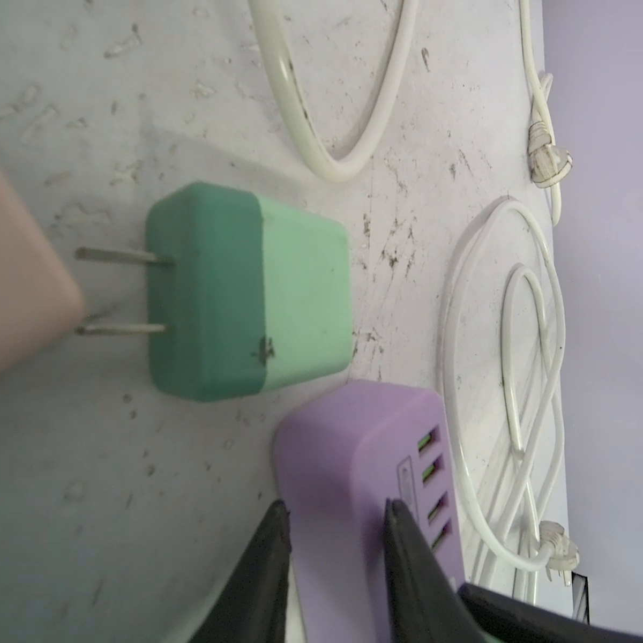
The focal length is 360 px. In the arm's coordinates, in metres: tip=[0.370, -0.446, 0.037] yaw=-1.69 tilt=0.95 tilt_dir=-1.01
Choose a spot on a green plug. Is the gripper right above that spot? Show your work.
Green plug: pixel (250, 286)
Where the gripper would land: (339, 525)
Error right in the image ≈ -0.030 m
Error up in the image ≈ 0.055 m
Image right, in the arm's axes = (cos(yaw), sin(yaw)) = (cos(-1.69), sin(-1.69)) = (-0.119, -0.993)
Image up, in the arm's axes = (-sin(yaw), cos(yaw)) = (0.993, -0.119)
Move = error right * image right + error up * image up = -0.030 * (-0.119, -0.993) + 0.055 * (0.993, -0.119) = (0.058, 0.023) m
Target = tip + move = (0.370, -0.446) + (0.058, 0.023) = (0.428, -0.423) m
Length of the move = sqrt(0.058^2 + 0.023^2) = 0.062 m
Lined up (within 0.02 m)? 0.062 >= 0.02, so no
